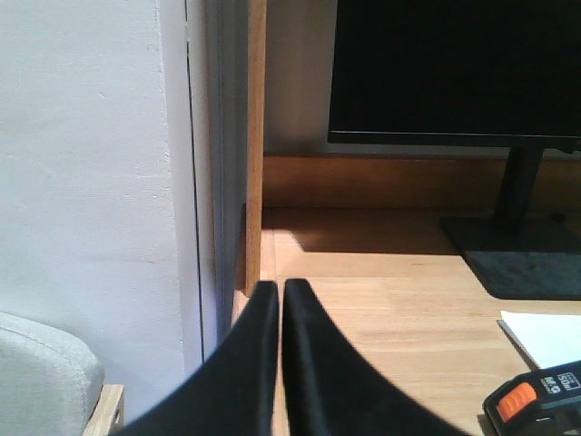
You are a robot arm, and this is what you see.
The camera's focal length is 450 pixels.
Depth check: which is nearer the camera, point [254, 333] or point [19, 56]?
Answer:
Point [254, 333].
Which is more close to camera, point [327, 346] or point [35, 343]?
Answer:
Point [327, 346].
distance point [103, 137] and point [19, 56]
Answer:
8.9 centimeters.
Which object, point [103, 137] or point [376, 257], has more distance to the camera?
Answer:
Point [376, 257].
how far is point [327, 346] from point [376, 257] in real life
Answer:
49.5 centimeters.
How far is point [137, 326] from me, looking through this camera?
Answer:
49.5 centimeters.
